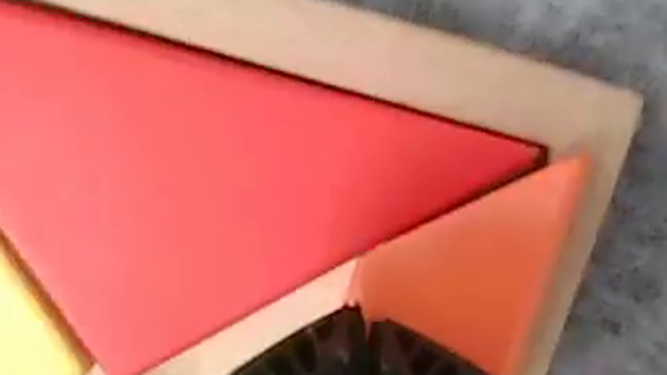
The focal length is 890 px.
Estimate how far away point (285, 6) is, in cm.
11.6
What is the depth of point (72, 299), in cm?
12.5
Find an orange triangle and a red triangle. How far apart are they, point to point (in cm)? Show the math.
Orange triangle: pixel (464, 279), depth ~ 12.3 cm
Red triangle: pixel (170, 184), depth ~ 12.1 cm
Difference in the image plane ~ 4.2 cm
Depth difference = 12.3 - 12.1 = 0.2 cm
Distance = sqrt(difference in the image plane**2 + depth difference**2) = sqrt(4.2**2 + 0.2**2) = 4.2 cm
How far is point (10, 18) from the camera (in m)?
0.115
